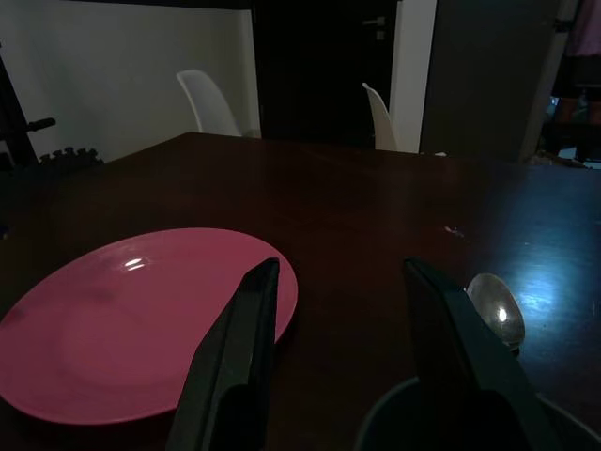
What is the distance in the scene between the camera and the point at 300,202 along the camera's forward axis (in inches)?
19.03

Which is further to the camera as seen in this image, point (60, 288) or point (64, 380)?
point (60, 288)

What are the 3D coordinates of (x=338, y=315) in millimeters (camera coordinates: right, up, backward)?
(26, -77, -292)

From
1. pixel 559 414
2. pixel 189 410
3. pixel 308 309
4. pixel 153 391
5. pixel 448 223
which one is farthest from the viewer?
pixel 448 223

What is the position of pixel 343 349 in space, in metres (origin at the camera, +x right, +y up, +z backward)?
(0.027, -0.093, -0.261)

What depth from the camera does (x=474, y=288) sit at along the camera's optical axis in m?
0.28

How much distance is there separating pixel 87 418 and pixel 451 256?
0.31 metres

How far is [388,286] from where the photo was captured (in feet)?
1.06

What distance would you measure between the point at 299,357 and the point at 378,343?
0.186 ft

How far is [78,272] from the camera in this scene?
0.34 m

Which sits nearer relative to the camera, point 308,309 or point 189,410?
point 189,410

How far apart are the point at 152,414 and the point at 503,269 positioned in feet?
0.99

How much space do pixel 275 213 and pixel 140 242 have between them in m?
0.16

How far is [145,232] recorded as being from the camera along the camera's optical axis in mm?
425

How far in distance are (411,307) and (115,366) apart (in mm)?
227

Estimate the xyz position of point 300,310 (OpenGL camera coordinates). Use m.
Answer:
(-0.002, -0.075, -0.298)

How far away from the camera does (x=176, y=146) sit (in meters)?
0.76

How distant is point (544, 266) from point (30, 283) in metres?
0.47

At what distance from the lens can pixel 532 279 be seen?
0.33 meters

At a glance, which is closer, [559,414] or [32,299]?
[559,414]

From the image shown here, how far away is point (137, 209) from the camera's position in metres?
0.48

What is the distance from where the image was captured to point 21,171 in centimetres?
116.3

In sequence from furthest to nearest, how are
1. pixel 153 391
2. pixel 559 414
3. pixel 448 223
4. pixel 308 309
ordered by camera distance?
pixel 448 223
pixel 308 309
pixel 153 391
pixel 559 414
